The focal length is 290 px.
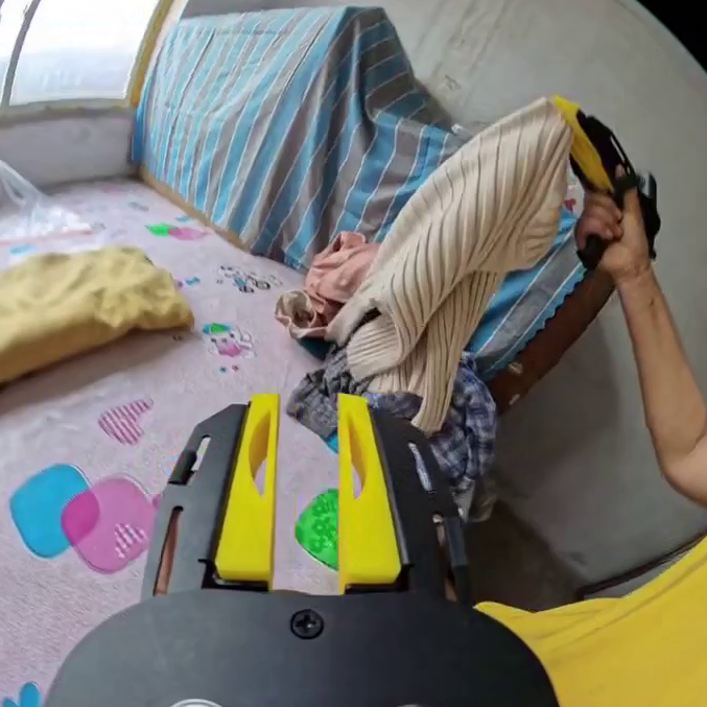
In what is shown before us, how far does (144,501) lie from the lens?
0.320 metres

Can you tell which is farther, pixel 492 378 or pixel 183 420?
pixel 492 378

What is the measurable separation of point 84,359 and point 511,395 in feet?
3.994

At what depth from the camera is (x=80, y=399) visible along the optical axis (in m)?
0.375

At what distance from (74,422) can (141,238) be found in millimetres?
816

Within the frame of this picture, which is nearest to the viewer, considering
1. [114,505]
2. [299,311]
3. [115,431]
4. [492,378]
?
[114,505]

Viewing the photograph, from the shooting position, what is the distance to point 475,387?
0.743 metres

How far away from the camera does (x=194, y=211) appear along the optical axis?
3.778 feet

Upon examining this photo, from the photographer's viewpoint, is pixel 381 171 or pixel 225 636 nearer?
pixel 225 636

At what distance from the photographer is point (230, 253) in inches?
41.14

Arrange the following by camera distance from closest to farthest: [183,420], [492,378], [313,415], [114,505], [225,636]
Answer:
1. [225,636]
2. [114,505]
3. [183,420]
4. [313,415]
5. [492,378]

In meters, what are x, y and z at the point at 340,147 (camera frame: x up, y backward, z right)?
(0.709, -0.897, -0.013)

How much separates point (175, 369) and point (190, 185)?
105.0 centimetres

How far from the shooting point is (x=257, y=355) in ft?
2.261

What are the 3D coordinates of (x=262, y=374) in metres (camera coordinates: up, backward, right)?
(-0.045, -0.650, -0.207)

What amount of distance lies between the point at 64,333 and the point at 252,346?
0.432 meters

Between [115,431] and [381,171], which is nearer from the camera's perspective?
[115,431]

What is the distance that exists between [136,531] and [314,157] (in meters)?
1.127

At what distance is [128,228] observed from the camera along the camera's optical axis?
2.910ft

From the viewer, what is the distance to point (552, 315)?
837mm

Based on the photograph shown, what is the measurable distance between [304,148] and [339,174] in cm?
15.5

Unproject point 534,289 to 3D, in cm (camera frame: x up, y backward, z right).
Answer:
(21.3, -84.2, 56.8)

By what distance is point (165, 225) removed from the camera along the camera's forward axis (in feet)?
3.328
